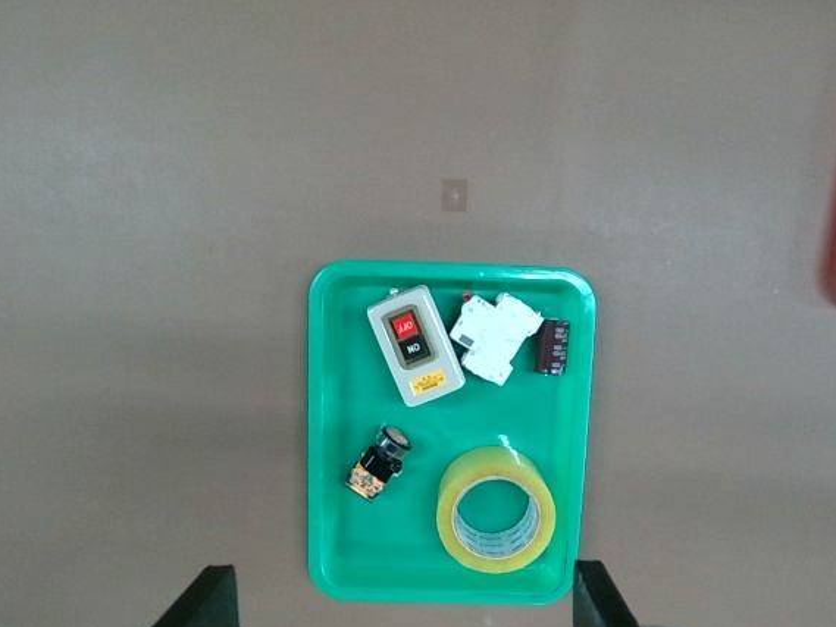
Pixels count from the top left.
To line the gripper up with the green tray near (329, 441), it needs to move four inches left.
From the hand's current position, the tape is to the right.
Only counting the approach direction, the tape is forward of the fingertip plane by sixteen inches.
